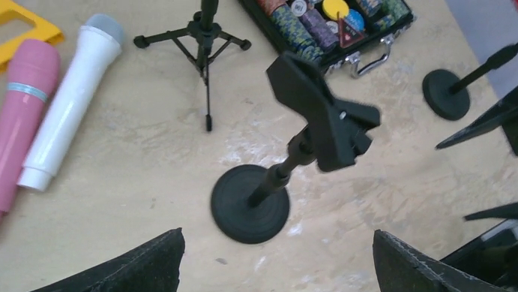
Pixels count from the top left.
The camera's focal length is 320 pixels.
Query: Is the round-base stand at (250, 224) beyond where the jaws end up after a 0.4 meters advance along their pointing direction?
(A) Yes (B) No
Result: B
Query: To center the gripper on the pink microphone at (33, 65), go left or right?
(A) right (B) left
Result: B
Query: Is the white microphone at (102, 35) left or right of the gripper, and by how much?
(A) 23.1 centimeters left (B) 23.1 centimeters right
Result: A
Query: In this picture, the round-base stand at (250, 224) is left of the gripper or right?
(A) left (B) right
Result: A
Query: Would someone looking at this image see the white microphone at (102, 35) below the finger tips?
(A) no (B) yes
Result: A
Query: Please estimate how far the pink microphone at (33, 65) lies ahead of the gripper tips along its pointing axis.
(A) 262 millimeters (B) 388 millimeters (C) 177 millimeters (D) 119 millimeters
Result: A
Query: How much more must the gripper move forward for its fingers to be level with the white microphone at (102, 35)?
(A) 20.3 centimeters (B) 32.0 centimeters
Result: B
